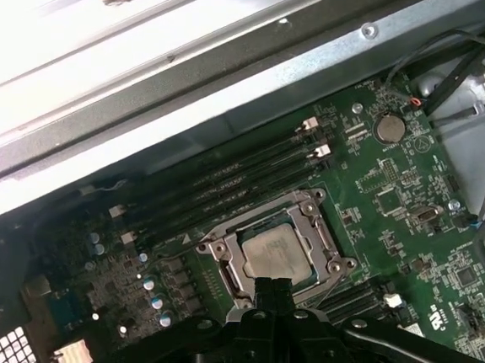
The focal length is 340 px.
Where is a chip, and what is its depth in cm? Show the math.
Location: (274, 253)
Endpoints: (247, 273), (301, 247)
Size in pixels = sqrt((301 - 247)**2 + (273 - 247)**2) = 60 px
True size ~ 4.3 cm
Distance from the camera = focal length * true size / size in pixels = 340 * 4.3 / 60 = 24.4 cm
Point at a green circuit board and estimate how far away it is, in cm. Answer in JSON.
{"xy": [394, 211], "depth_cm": 24.5}
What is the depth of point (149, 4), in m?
0.27
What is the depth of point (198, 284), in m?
0.24
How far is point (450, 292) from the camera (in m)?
0.24
